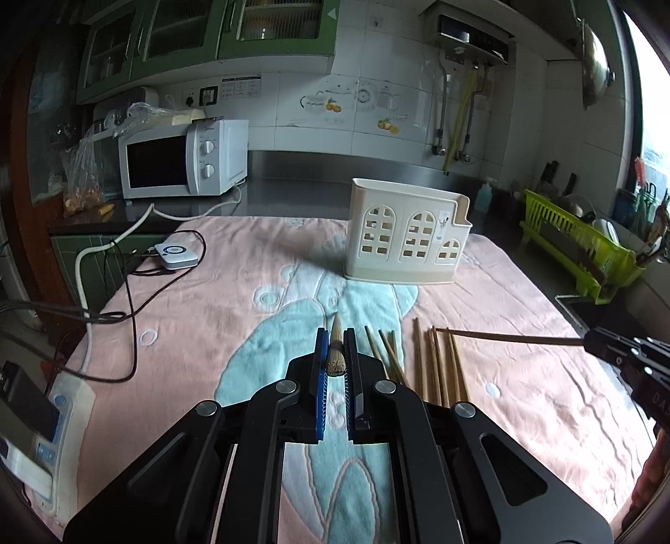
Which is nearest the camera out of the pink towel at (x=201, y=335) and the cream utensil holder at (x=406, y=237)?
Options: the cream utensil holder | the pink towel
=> the pink towel
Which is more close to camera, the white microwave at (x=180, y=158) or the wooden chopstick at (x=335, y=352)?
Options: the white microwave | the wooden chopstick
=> the wooden chopstick
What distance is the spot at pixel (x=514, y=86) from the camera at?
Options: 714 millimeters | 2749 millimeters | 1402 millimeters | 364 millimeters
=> 714 millimeters
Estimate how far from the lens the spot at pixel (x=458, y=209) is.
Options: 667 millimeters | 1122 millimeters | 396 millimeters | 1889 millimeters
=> 396 millimeters
